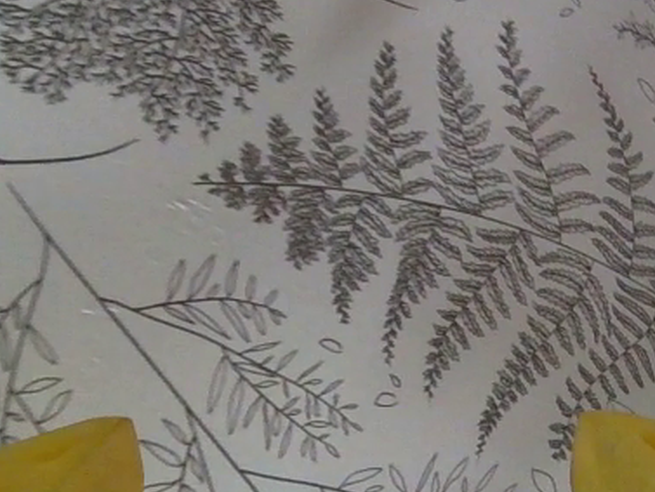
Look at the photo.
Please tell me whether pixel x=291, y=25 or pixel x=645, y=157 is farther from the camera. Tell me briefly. Pixel x=645, y=157, by depth.
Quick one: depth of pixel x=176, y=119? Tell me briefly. Approximately 5.0 inches.
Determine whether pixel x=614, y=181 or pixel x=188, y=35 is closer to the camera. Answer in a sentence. It looks like pixel x=188, y=35 is nearer.
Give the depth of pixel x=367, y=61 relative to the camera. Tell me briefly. Approximately 5.8 inches.
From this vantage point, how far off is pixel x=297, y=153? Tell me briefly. Depth: 5.4 inches.
